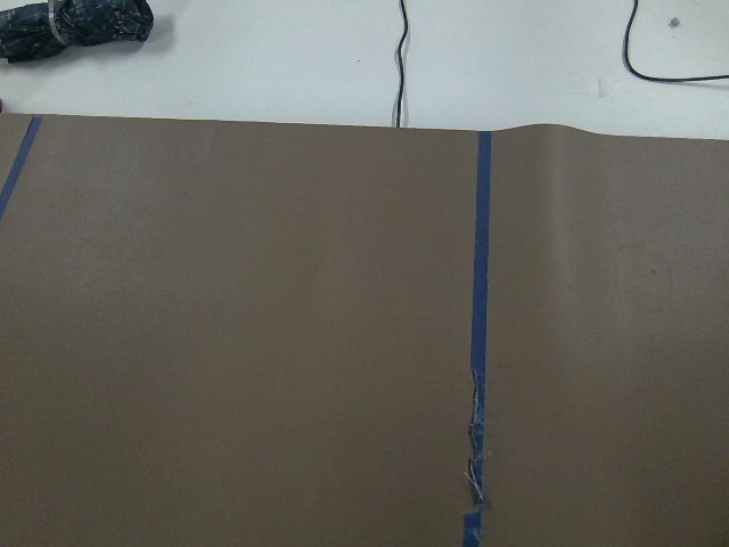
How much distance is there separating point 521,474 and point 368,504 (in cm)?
9.8

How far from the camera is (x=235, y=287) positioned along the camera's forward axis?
15.76 inches

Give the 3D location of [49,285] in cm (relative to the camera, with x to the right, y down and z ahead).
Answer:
(-24.8, 0.7, 41.5)

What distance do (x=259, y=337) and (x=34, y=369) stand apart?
0.169 meters

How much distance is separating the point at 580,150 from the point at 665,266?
0.110 m

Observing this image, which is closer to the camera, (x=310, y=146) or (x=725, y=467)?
(x=725, y=467)

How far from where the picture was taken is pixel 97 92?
62.2 cm

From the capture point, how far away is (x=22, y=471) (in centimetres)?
36.2

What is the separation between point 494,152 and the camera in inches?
16.74

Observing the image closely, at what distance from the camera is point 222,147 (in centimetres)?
45.1

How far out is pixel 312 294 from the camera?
0.393 metres

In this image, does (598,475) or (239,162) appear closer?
(598,475)

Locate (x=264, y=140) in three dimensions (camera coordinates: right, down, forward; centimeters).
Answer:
(-8.5, -11.5, 45.0)

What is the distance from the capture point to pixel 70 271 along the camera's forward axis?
1.371ft

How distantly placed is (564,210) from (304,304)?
0.680 feet

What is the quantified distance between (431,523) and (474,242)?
19.6 centimetres

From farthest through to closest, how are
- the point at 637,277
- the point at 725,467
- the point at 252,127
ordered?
the point at 252,127 > the point at 637,277 > the point at 725,467

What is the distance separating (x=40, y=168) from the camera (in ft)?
1.510

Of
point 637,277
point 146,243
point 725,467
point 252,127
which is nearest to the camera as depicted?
point 725,467

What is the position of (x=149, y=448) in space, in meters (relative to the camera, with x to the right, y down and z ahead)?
(-0.146, 0.117, 0.360)

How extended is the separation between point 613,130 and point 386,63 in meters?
0.256

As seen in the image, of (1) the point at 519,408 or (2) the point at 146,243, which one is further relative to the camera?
(2) the point at 146,243

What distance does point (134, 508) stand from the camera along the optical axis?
346mm
